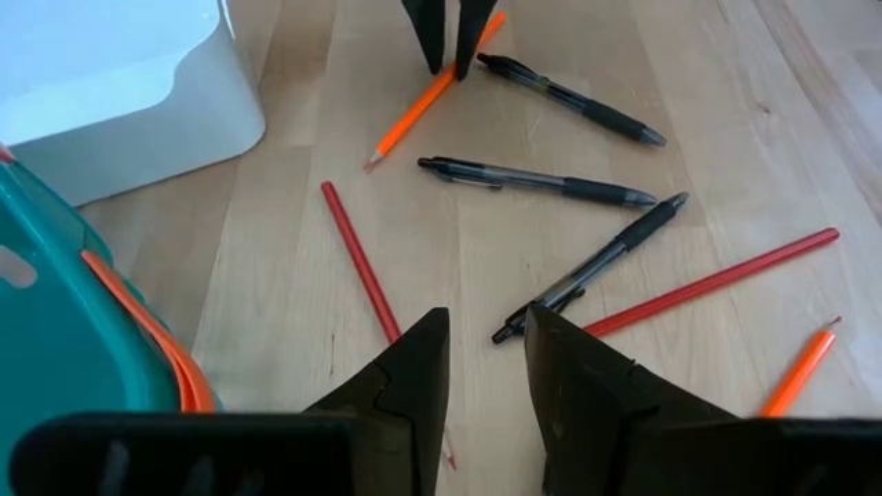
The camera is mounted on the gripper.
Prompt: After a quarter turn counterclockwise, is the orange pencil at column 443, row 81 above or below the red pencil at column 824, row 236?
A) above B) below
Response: B

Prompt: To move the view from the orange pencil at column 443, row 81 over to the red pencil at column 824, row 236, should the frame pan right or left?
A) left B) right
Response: B

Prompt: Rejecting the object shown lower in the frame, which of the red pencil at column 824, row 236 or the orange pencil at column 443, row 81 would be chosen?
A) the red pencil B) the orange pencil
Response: B

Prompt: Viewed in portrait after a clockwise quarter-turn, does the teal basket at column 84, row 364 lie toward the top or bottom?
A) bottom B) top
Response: B

